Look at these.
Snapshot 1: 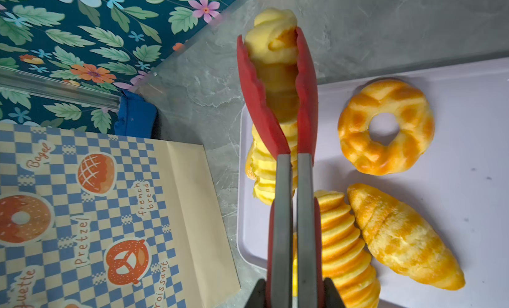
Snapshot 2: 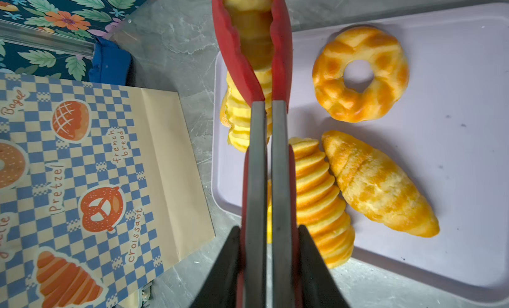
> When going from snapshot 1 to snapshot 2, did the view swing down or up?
Down.
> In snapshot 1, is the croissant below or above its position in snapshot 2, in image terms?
Below.
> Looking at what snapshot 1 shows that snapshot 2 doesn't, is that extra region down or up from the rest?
Up.
